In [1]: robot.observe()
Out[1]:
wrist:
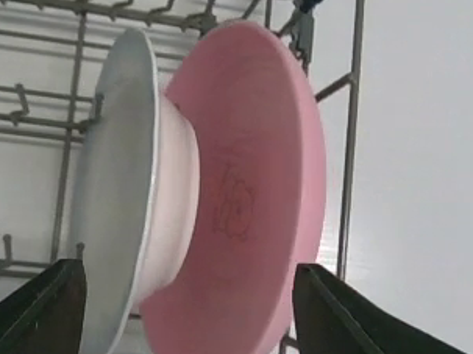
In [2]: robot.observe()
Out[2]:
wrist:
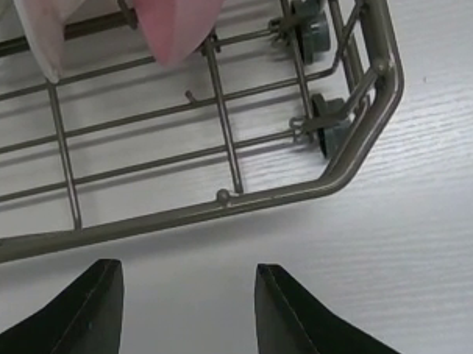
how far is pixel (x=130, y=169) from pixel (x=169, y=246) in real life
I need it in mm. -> 50 mm
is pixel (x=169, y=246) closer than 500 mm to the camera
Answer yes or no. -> yes
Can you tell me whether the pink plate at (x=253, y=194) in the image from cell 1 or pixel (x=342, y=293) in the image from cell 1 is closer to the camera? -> pixel (x=342, y=293) in the image from cell 1
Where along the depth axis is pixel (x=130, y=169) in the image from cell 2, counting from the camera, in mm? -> 342 mm
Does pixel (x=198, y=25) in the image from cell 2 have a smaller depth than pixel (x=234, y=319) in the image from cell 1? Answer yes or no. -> yes
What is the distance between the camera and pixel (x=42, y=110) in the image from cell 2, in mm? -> 349 mm
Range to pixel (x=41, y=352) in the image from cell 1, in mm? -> 106 mm
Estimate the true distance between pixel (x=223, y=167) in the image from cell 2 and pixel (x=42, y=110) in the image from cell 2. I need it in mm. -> 110 mm
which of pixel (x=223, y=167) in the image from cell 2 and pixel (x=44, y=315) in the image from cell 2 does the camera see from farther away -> pixel (x=223, y=167) in the image from cell 2
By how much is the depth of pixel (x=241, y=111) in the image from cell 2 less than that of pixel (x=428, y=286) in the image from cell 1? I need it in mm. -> 149 mm
